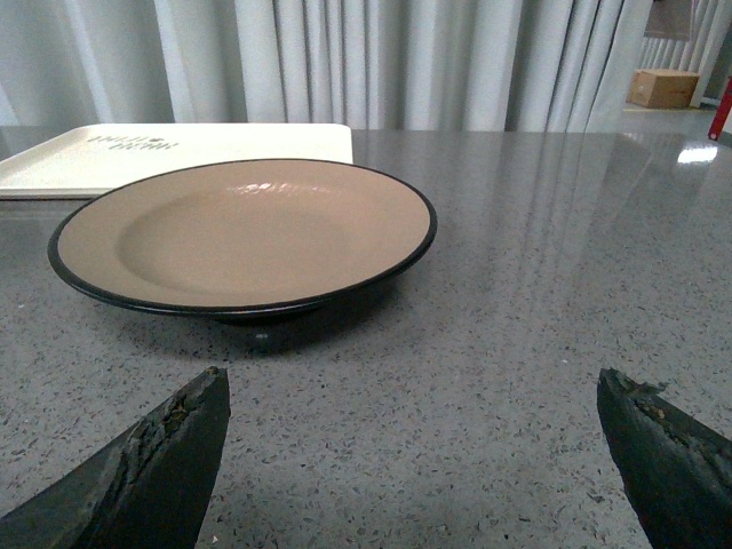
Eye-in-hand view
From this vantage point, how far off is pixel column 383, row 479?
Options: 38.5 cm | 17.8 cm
17.8 cm
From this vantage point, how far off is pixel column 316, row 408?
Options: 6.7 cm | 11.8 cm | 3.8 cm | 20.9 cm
20.9 cm
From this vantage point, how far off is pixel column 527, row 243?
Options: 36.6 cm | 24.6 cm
36.6 cm
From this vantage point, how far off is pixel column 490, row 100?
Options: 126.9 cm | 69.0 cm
69.0 cm
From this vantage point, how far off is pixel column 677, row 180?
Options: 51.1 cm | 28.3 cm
51.1 cm
